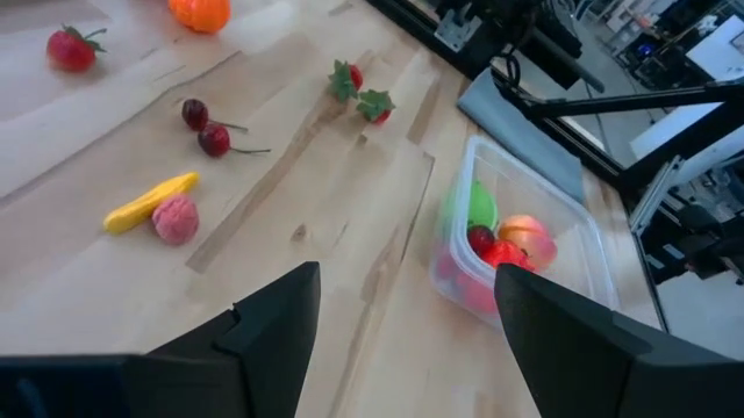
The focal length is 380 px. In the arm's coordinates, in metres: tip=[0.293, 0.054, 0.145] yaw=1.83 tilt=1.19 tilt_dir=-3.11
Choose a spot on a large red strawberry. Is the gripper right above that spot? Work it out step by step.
Large red strawberry: at (71, 48)
Where the gripper would land: (263, 415)
Gap right in the image ≈ -0.184 m
Gap up in the image ≈ 0.196 m
Image right, in the arm's axes = (cos(yaw), sin(yaw)) = (cos(1.83), sin(1.83)) = (-0.256, 0.967)
Image up, in the arm's axes = (-sin(yaw), cos(yaw)) = (-0.967, -0.256)
Move = gap right * image right + gap up * image up = -0.184 * (-0.256, 0.967) + 0.196 * (-0.967, -0.256) = (-0.142, -0.228) m
Target = tip + move = (0.293, 0.054) + (-0.142, -0.228) = (0.151, -0.174) m
Length of the move = sqrt((-0.142)^2 + (-0.228)^2) = 0.269 m
Lined up (within 0.02 m)? 0.269 >= 0.02, so no
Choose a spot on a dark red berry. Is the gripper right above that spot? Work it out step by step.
Dark red berry: at (213, 137)
Where the gripper would land: (263, 415)
Gap right in the image ≈ -0.080 m
Gap up in the image ≈ 0.166 m
Image right, in the arm's axes = (cos(yaw), sin(yaw)) = (cos(1.83), sin(1.83)) = (-0.256, 0.967)
Image up, in the arm's axes = (-sin(yaw), cos(yaw)) = (-0.967, -0.256)
Move = gap right * image right + gap up * image up = -0.080 * (-0.256, 0.967) + 0.166 * (-0.967, -0.256) = (-0.140, -0.120) m
Target = tip + move = (0.293, 0.054) + (-0.140, -0.120) = (0.153, -0.066) m
Length of the move = sqrt((-0.140)^2 + (-0.120)^2) = 0.184 m
Lined up (within 0.02 m)? 0.184 >= 0.02, so no
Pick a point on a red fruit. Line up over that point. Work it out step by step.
Red fruit: at (194, 114)
Where the gripper would land: (263, 415)
Gap right in the image ≈ -0.098 m
Gap up in the image ≈ 0.183 m
Image right, in the arm's axes = (cos(yaw), sin(yaw)) = (cos(1.83), sin(1.83)) = (-0.256, 0.967)
Image up, in the arm's axes = (-sin(yaw), cos(yaw)) = (-0.967, -0.256)
Move = gap right * image right + gap up * image up = -0.098 * (-0.256, 0.967) + 0.183 * (-0.967, -0.256) = (-0.152, -0.142) m
Target = tip + move = (0.293, 0.054) + (-0.152, -0.142) = (0.141, -0.088) m
Length of the move = sqrt((-0.152)^2 + (-0.142)^2) = 0.208 m
Lined up before moving (within 0.02 m)? 0.208 >= 0.02, so no
